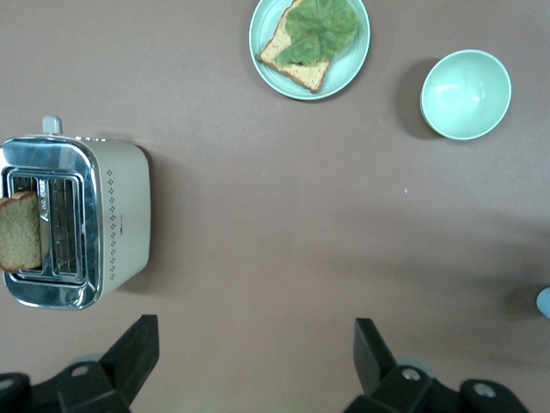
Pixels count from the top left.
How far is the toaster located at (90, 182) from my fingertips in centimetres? 38.8 centimeters
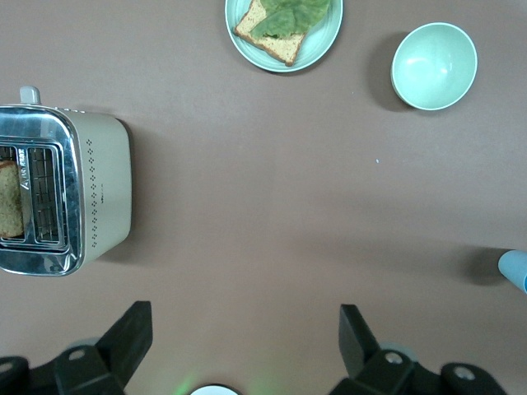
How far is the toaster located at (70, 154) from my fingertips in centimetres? 39.8 centimeters
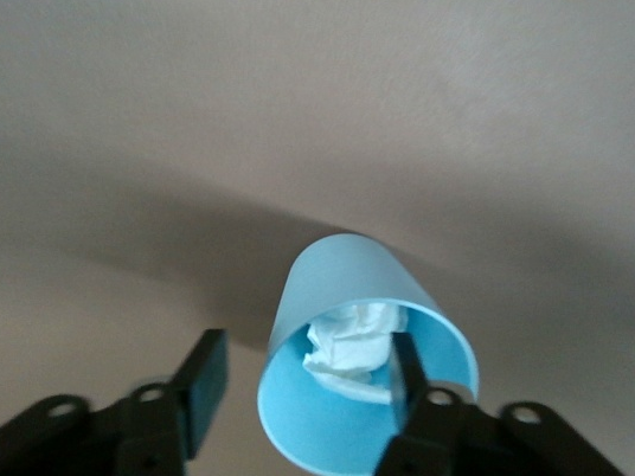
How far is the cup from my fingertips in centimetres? 2.8 centimeters
